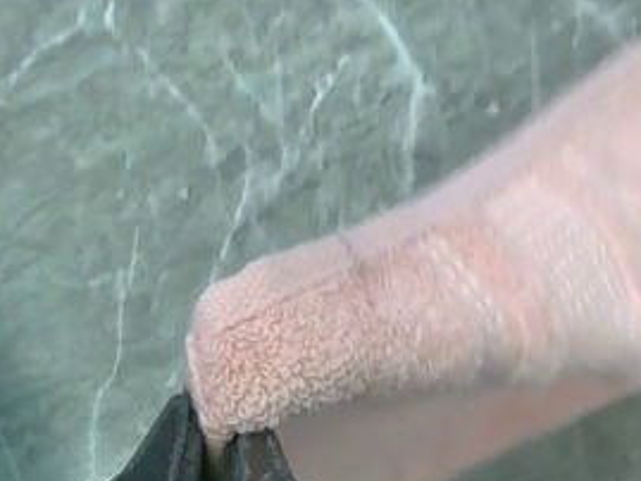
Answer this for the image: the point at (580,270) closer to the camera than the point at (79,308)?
yes
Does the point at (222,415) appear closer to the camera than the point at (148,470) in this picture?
no
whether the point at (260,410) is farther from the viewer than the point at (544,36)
no
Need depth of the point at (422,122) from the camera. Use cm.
53
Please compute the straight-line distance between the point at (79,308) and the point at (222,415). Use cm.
37
